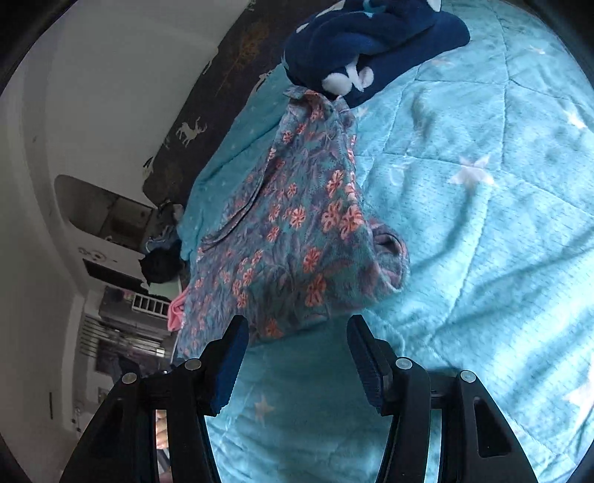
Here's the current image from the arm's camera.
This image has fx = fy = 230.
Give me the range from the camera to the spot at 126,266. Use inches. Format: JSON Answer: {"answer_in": 108.0}
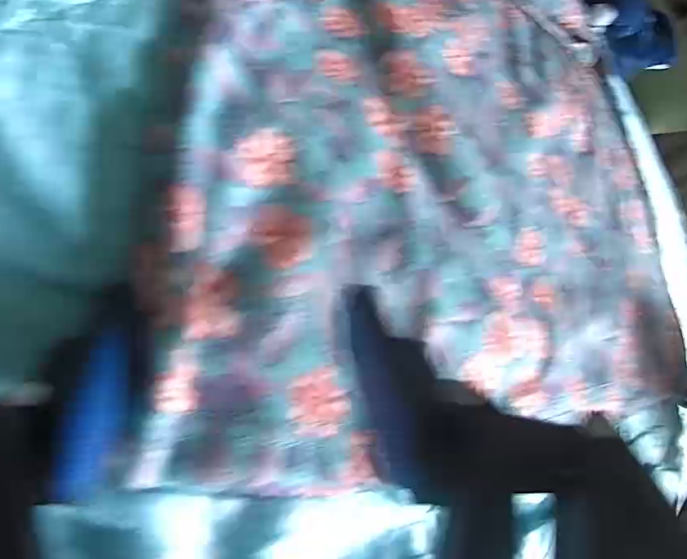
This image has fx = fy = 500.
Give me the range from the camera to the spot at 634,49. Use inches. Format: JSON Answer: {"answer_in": 19.6}
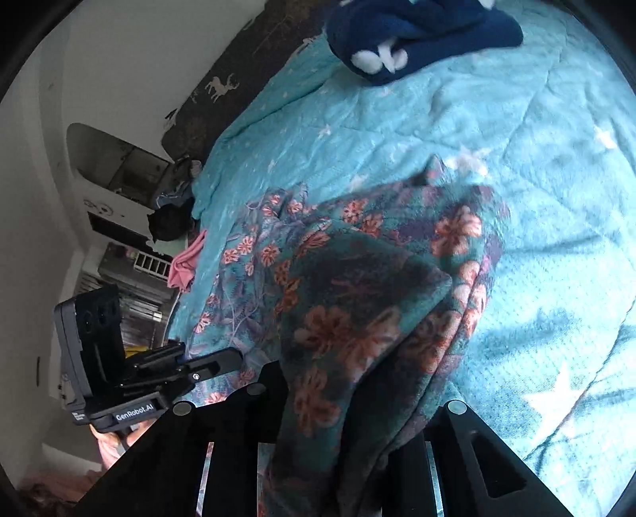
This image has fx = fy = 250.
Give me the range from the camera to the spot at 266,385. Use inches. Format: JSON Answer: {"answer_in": 3.3}
